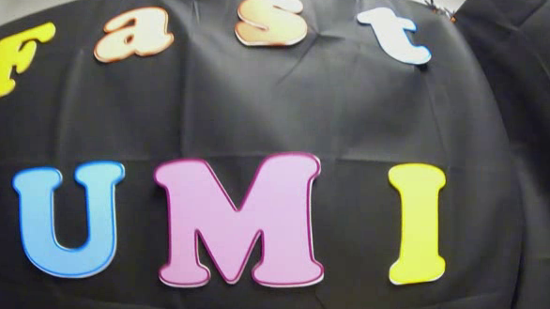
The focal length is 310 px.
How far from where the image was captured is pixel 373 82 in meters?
0.746

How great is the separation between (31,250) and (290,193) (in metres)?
0.674

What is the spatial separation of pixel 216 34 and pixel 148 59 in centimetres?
19.4

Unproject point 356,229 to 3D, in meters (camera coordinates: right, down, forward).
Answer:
(0.184, 0.180, 0.629)

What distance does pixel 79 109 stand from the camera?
0.660 m

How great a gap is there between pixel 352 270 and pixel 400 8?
95.0 cm

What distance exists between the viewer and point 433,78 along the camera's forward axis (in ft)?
2.556

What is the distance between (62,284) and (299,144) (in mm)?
699

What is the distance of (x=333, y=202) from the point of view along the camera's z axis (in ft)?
2.102

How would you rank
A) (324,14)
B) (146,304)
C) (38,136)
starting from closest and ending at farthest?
(146,304), (38,136), (324,14)

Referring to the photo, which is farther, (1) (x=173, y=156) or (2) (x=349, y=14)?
(2) (x=349, y=14)

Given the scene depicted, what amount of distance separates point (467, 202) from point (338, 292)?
443 mm

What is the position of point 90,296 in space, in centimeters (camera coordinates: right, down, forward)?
(-43.6, 36.9, 53.8)

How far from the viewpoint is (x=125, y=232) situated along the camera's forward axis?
1.938 feet

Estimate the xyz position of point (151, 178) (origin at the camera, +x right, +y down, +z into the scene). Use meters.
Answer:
(-0.275, 0.056, 0.632)

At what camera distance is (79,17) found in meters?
0.747

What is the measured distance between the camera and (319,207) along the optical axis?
2.084ft

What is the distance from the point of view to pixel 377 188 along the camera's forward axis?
0.659 meters

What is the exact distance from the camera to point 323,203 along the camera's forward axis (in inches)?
25.12

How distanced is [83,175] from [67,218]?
0.128m

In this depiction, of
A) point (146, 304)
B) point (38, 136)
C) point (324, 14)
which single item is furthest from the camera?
point (324, 14)

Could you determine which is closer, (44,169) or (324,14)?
(44,169)
